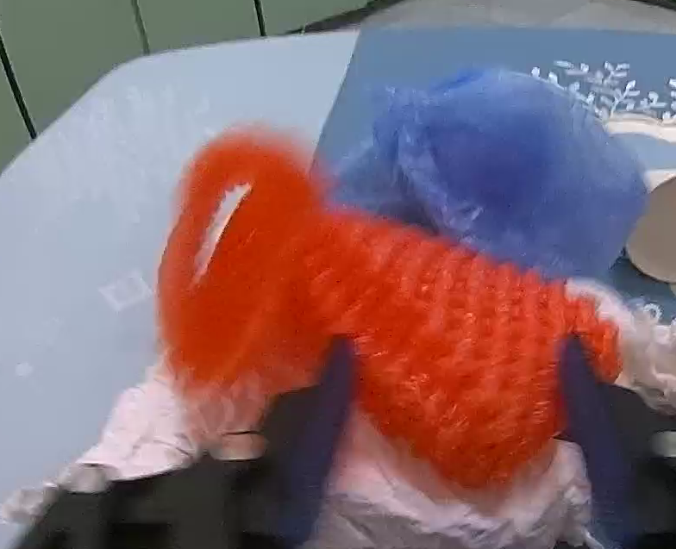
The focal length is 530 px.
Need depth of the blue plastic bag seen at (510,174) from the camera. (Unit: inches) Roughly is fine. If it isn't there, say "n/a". 6
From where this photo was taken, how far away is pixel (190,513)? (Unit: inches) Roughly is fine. 3
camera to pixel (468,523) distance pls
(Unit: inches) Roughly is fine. 4
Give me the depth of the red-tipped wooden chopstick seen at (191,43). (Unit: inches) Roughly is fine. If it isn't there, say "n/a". n/a
